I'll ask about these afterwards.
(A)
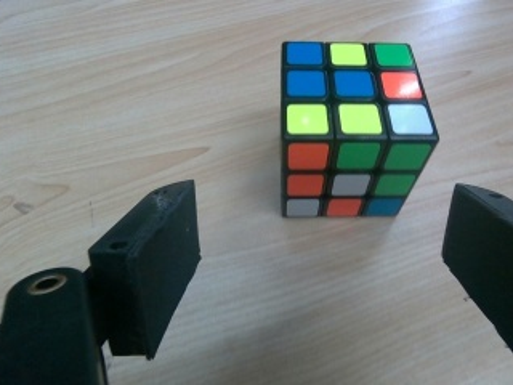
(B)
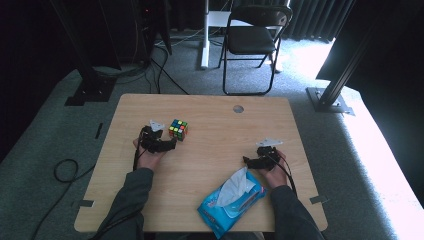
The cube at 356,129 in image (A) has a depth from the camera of 12.0cm.
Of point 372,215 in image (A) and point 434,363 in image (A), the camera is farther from point 372,215 in image (A).
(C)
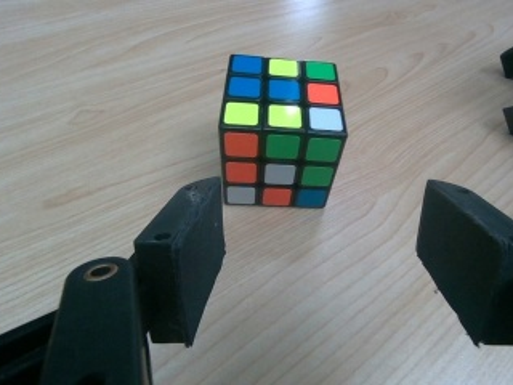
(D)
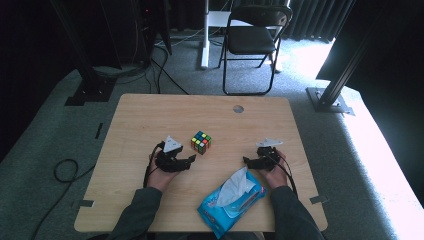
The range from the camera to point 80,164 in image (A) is 19.2cm.
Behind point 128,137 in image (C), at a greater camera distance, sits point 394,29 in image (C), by 10.0cm.
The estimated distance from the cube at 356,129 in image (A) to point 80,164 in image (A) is 14.6cm.
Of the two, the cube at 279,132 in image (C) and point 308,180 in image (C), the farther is point 308,180 in image (C).
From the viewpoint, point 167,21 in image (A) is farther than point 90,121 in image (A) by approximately 5.1cm.
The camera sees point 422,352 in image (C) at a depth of 14.7cm.
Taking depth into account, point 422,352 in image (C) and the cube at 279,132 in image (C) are 11.5cm apart.
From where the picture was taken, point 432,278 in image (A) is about 14.5cm away.
